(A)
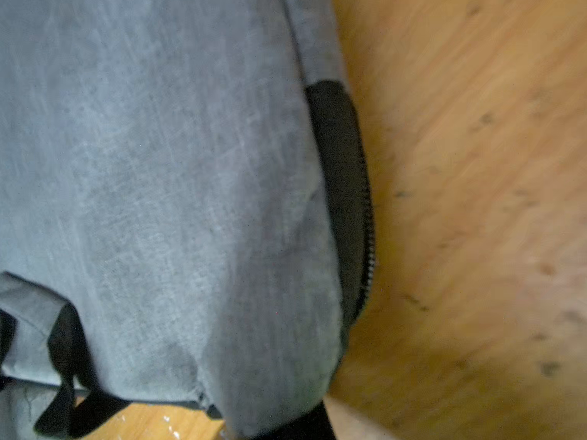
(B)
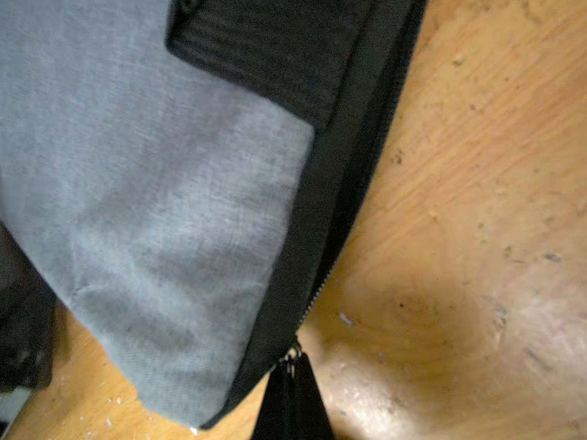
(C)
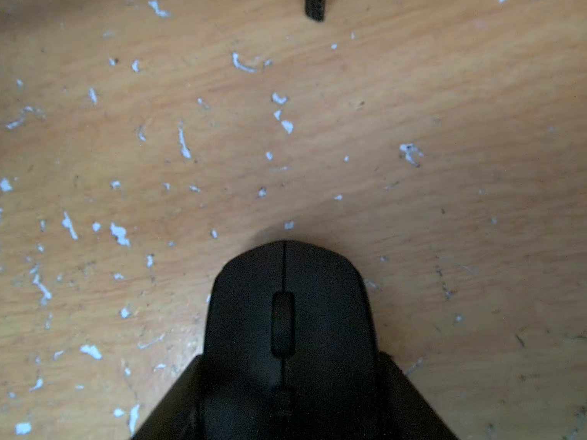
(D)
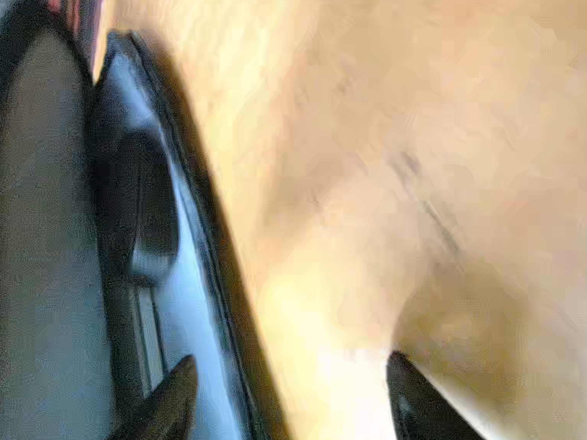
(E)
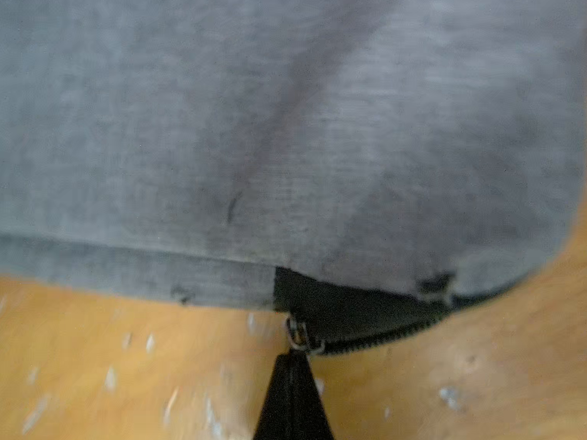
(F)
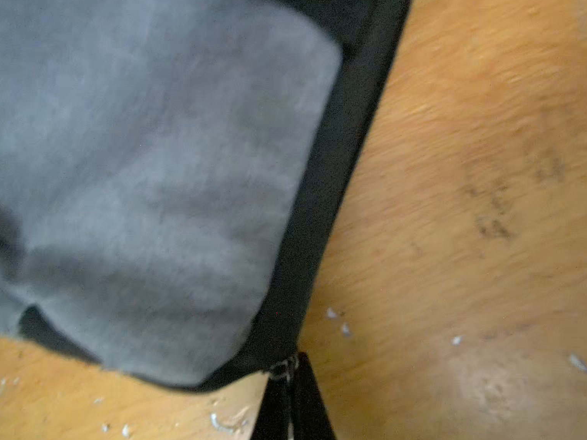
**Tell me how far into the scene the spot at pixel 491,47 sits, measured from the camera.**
10.4 centimetres

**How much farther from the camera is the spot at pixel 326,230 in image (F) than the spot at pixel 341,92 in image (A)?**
3.2 centimetres

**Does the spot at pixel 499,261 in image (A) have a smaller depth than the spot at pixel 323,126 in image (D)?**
yes

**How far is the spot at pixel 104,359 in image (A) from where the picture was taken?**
11.0 centimetres

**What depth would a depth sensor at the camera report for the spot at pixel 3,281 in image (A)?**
15.7 centimetres

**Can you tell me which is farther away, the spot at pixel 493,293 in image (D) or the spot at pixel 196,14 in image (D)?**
the spot at pixel 196,14 in image (D)

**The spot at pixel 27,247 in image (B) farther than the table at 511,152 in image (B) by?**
6.2 centimetres

